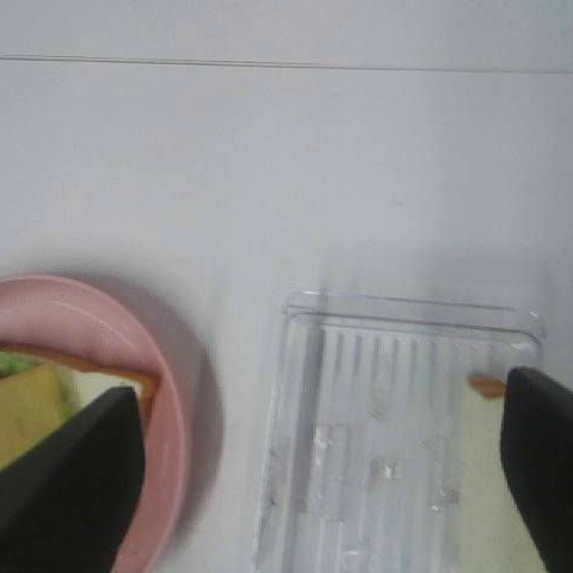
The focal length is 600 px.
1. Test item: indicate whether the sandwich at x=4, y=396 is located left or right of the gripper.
Left
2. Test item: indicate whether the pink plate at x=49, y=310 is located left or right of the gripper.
Left
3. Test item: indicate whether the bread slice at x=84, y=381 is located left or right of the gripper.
Left
